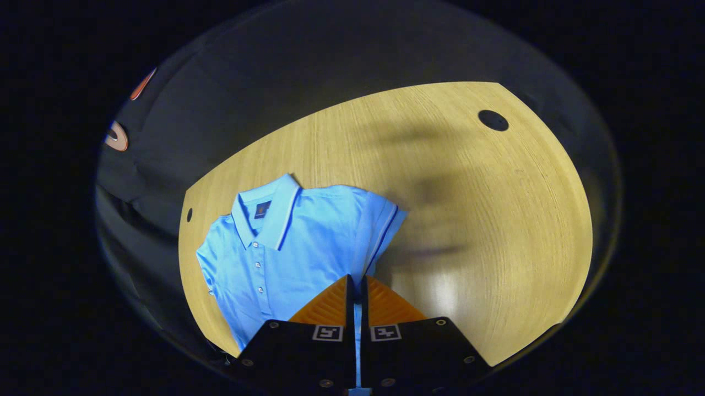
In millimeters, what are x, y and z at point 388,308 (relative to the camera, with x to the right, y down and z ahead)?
(21, 73, 88)

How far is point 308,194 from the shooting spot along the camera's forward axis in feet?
0.764

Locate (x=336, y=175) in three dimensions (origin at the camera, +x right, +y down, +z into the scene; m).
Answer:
(-0.023, -0.042, 0.238)

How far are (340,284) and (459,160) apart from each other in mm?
205

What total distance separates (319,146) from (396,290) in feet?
0.838

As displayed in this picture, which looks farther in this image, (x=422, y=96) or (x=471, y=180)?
(x=422, y=96)

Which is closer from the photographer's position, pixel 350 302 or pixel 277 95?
pixel 350 302

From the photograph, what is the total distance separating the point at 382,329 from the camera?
0.204 ft

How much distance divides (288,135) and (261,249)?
0.791ft

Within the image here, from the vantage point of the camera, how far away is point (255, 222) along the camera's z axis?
0.842 feet

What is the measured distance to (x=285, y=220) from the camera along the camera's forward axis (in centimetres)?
23.1

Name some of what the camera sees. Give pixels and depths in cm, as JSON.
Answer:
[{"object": "table", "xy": [495, 220], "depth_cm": 15.3}]

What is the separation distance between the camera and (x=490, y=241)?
14.8 cm

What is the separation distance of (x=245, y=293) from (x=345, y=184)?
0.894ft

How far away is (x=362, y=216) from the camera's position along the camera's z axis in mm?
185

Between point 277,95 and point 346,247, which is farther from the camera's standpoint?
point 277,95

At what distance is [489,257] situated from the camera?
0.143 metres

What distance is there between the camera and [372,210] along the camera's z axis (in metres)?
0.184
